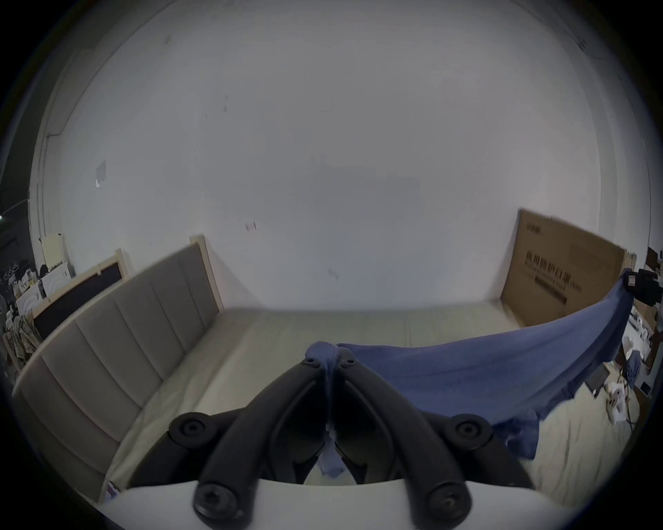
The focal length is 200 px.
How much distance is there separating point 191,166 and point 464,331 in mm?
1375

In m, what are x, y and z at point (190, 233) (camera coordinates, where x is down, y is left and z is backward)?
(-0.161, 0.691, -0.791)

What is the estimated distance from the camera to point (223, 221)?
2.511 feet

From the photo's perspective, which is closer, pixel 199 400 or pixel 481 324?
pixel 199 400

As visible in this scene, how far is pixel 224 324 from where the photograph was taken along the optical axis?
2.544 feet

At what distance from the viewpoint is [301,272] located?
832 millimetres

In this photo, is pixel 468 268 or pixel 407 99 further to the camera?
pixel 468 268

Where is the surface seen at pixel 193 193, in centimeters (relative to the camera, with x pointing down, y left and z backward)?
(-33.6, 63.8, -71.7)

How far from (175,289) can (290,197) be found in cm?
57.7

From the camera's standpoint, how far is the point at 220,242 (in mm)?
803

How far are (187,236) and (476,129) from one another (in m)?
1.41

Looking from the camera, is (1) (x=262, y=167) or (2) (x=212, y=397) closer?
(2) (x=212, y=397)

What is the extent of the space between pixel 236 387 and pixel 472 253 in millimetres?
1054

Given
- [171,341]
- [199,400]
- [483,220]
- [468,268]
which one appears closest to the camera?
[199,400]

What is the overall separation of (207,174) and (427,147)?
35.94 inches

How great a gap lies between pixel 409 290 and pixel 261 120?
37.35 inches

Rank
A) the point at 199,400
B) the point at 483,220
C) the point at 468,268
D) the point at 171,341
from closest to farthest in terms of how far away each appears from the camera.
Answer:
the point at 199,400 < the point at 171,341 < the point at 483,220 < the point at 468,268

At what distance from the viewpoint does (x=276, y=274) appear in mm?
845

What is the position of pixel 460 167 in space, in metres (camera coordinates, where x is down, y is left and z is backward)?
(-0.395, -0.515, -0.616)

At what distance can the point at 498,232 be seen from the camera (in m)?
0.69

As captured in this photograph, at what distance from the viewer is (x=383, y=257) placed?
2.572 ft

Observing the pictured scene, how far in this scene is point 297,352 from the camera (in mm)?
624

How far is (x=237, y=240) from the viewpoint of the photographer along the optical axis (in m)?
0.80
